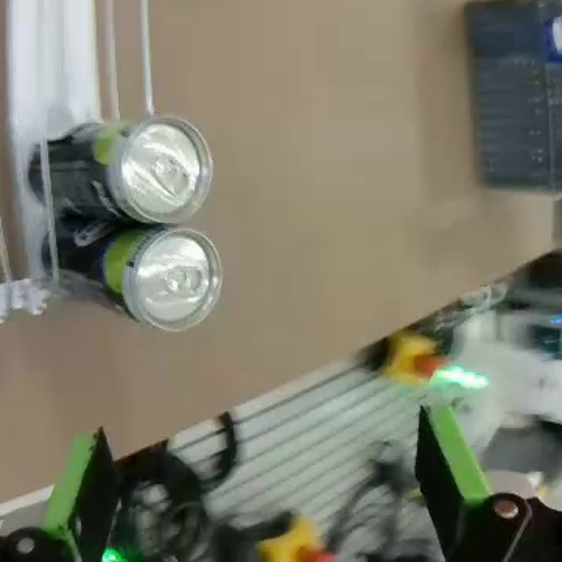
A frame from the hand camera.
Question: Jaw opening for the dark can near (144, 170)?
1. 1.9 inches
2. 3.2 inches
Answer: 1.

